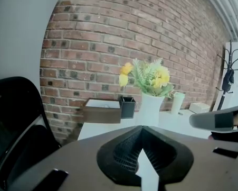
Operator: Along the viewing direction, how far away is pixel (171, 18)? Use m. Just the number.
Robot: 0.369
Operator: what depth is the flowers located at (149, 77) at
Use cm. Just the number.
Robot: 20.2
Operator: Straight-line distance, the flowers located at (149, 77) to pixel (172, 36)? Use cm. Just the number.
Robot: 55.6
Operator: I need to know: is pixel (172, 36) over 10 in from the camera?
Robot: Yep
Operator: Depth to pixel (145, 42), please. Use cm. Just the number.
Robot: 43.2
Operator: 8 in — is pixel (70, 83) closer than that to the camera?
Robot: Nope
